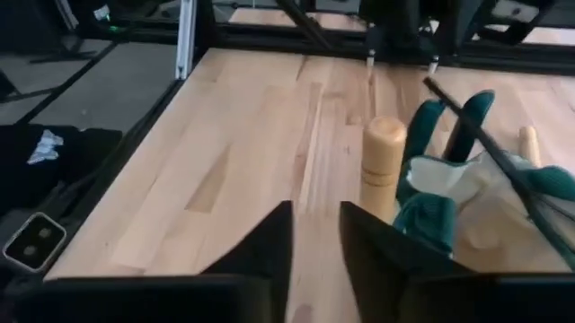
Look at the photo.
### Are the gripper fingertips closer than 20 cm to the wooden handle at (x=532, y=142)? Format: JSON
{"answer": false}

